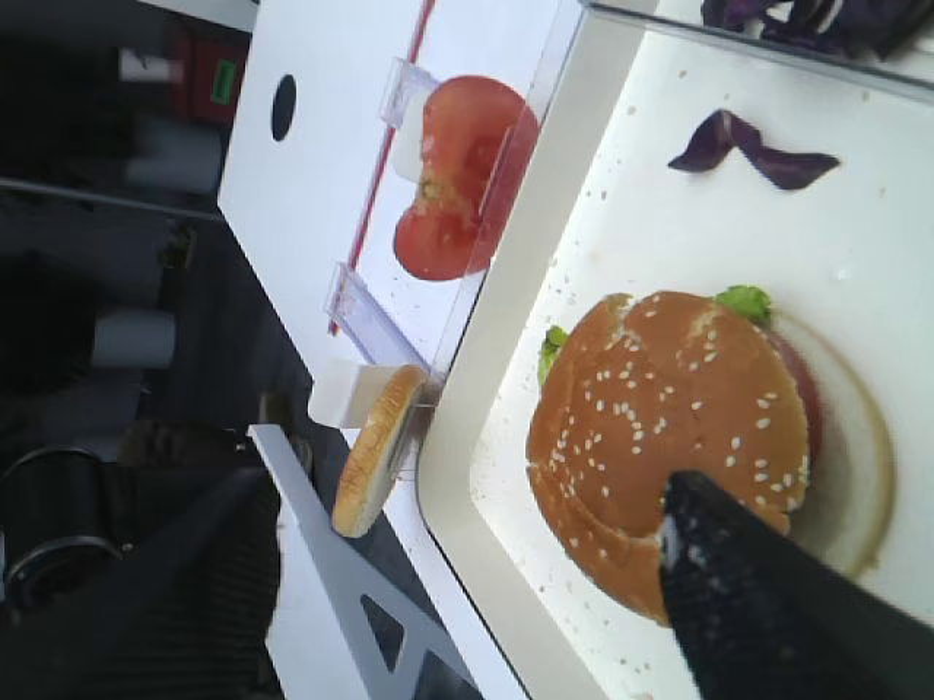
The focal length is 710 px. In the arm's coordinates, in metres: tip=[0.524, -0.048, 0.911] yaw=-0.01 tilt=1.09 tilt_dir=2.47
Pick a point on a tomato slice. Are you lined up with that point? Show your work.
Tomato slice: pixel (477, 124)
Going straight down, the gripper lands at: (856, 509)
Gap right in the image ≈ -0.123 m
Gap up in the image ≈ 0.150 m
Image right, in the arm's axes = (cos(yaw), sin(yaw)) = (cos(-0.01), sin(-0.01)) = (1.000, -0.010)
Image up, in the arm's axes = (-sin(yaw), cos(yaw)) = (0.010, 1.000)
Move = gap right × image right + gap up × image up = -0.123 × (1.000, -0.010) + 0.150 × (0.010, 1.000) = (-0.121, 0.151) m
Target = tip + move = (0.524, -0.048) + (-0.121, 0.151) = (0.403, 0.103) m
Distance to move = √((-0.121)² + 0.151²) = 0.193 m
Lined up (within 0.02 m)? 0.193 ≥ 0.02, so no
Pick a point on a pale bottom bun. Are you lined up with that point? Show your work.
Pale bottom bun: pixel (368, 477)
Going straight down, the gripper lands at: (856, 509)
Gap right in the image ≈ -0.182 m
Gap up in the image ≈ 0.006 m
Image right, in the arm's axes = (cos(yaw), sin(yaw)) = (cos(-0.01), sin(-0.01)) = (1.000, -0.010)
Image up, in the arm's axes = (-sin(yaw), cos(yaw)) = (0.010, 1.000)
Move = gap right × image right + gap up × image up = -0.182 × (1.000, -0.010) + 0.006 × (0.010, 1.000) = (-0.182, 0.008) m
Target = tip + move = (0.524, -0.048) + (-0.182, 0.008) = (0.342, -0.040) m
Distance to move = √((-0.182)² + 0.008²) = 0.182 m
Lined up (within 0.02 m)? 0.182 ≥ 0.02, so no
